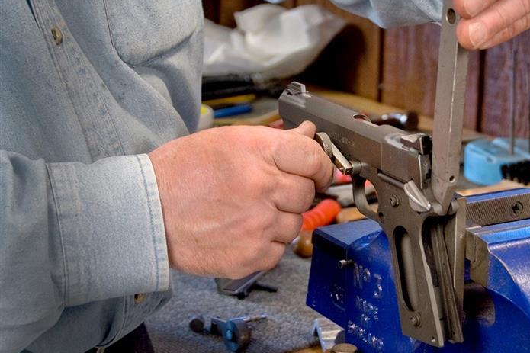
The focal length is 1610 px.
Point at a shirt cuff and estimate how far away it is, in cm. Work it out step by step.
Position in the image: (110, 228)
Edge pixels: (101, 159), (119, 295)
Size in pixels = √((119 - 101)² + (295 - 159)²) = 137 px
Real size ≈ 8.3 cm
Distance = focal length × real size / size in pixels = 1610 × 8.3 / 137 = 97.5 cm
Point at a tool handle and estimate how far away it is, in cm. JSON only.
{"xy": [450, 70], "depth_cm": 94.3}
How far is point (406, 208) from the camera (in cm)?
99.2
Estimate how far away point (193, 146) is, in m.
1.006
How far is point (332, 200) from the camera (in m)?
1.485
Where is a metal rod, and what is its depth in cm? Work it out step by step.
Position in the image: (513, 101)
Edge pixels: (512, 154), (514, 49)
Size in pixels = √((514 - 512)² + (154 - 49)²) = 105 px
Real size ≈ 11.4 cm
Distance = focal length × real size / size in pixels = 1610 × 11.4 / 105 = 174.8 cm
